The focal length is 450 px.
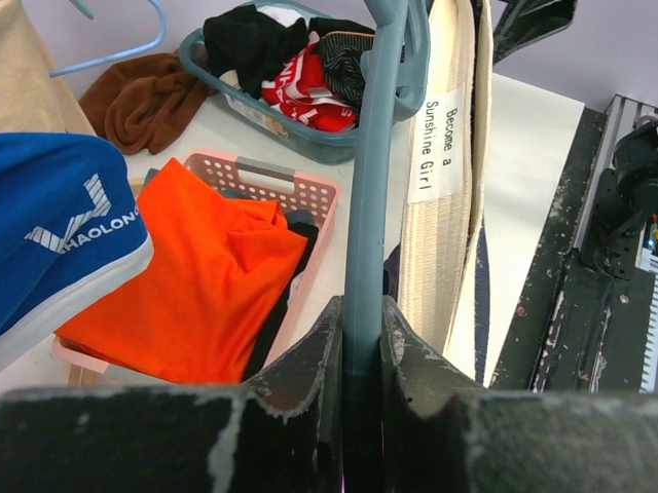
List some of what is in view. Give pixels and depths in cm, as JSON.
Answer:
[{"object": "pink basket", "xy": [275, 175], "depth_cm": 57.5}, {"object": "white label", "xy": [439, 175], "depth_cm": 20.6}]

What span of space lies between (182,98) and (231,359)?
48.0 centimetres

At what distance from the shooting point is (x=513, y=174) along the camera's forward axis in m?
0.671

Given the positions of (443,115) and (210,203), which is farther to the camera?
(210,203)

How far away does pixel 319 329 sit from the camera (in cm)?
11.1

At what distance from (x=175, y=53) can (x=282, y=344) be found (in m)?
0.578

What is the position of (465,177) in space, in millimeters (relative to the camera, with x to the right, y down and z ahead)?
(63, -32, 201)

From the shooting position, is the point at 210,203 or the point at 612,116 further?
the point at 612,116

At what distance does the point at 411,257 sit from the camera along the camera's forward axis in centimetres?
19.6

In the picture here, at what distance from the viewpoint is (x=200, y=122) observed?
74.3 cm

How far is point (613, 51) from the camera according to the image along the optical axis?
0.725m

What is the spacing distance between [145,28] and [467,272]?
2.525 ft

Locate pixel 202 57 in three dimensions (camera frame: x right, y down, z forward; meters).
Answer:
(-0.199, -0.299, 0.719)

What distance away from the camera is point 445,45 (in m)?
0.233

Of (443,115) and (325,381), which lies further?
(443,115)

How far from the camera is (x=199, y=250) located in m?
0.478

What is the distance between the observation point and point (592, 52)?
74.4 centimetres
